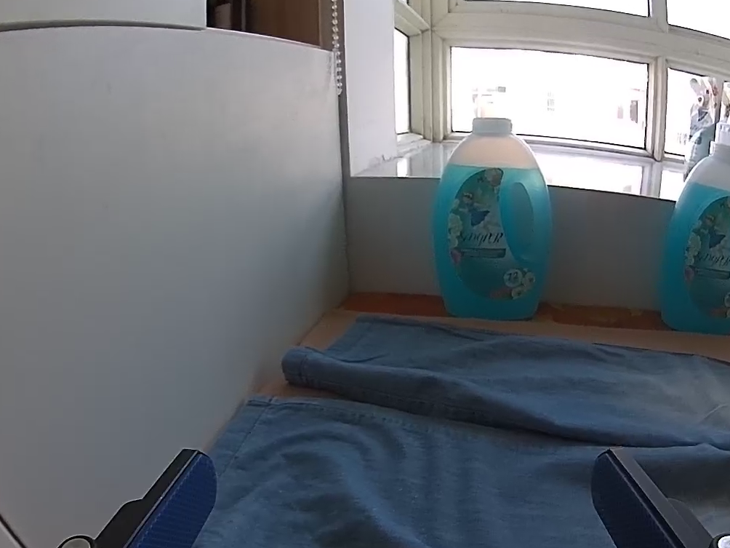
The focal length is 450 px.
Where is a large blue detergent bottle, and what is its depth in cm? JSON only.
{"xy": [491, 207], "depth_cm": 53.3}
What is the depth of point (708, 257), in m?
0.487
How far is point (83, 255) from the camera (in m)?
0.223
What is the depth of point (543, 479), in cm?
31.5
